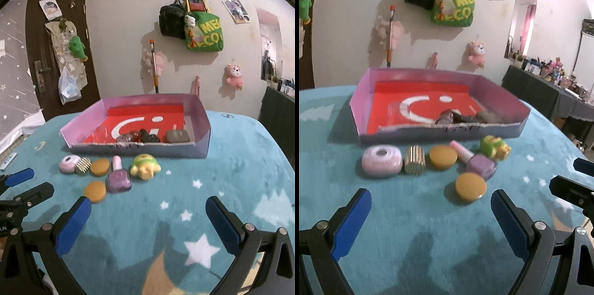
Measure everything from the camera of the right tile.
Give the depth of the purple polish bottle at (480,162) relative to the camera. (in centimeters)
approx. 20.9 cm
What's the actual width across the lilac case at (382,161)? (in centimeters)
approx. 5.0 cm
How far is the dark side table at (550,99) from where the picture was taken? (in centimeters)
approx. 94.5 cm
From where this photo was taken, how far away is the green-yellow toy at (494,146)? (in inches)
approx. 8.8 in
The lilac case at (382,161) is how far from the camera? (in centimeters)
approx. 18.3 cm
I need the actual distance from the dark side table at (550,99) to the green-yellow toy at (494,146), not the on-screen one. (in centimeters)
approx. 114.0 cm
